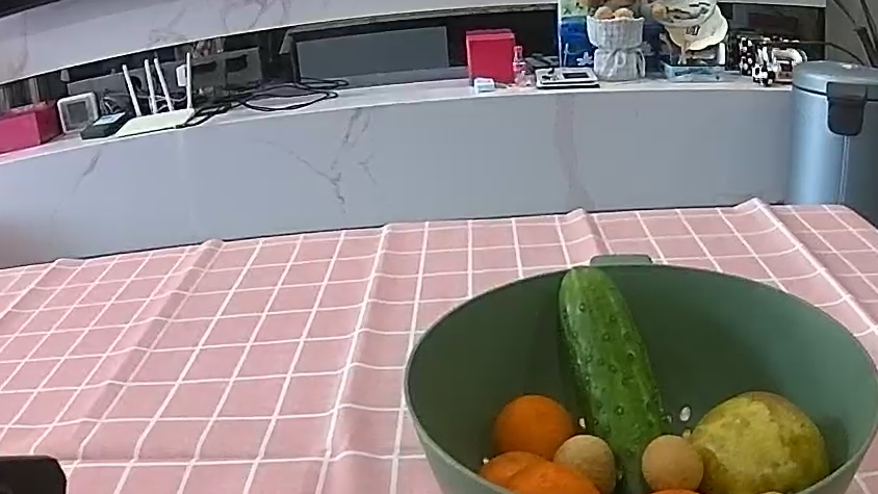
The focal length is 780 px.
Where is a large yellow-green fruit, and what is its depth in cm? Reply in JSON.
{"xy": [755, 441], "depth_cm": 30.0}
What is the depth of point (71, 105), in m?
1.908
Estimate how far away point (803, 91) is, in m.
1.511
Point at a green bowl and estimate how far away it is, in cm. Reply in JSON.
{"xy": [721, 337], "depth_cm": 38.6}
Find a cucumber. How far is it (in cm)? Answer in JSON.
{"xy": [605, 346], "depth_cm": 35.4}
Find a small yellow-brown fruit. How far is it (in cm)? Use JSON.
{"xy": [588, 455], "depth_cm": 31.0}
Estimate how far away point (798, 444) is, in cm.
29.7
